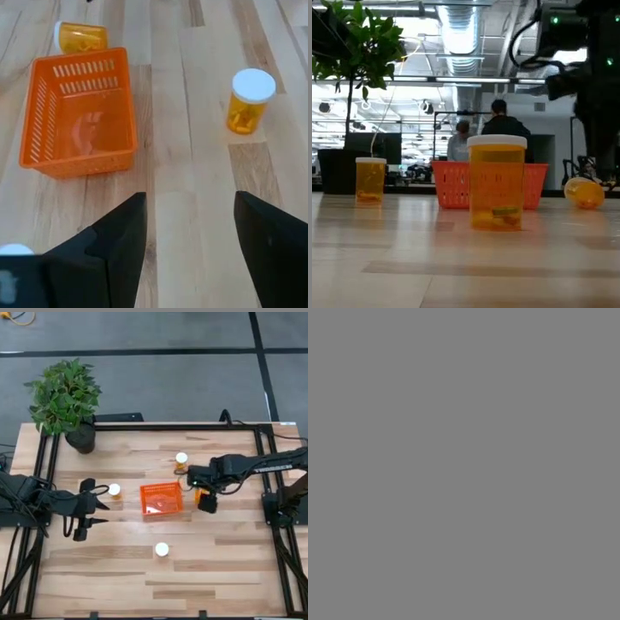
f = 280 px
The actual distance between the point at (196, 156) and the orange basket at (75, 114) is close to 165 millimeters.
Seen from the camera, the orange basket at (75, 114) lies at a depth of 365 millimeters.
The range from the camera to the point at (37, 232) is 290 millimeters.
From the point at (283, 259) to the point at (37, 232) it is 274 millimeters.
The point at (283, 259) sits 68 millimeters from the camera.
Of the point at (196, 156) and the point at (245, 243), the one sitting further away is the point at (196, 156).
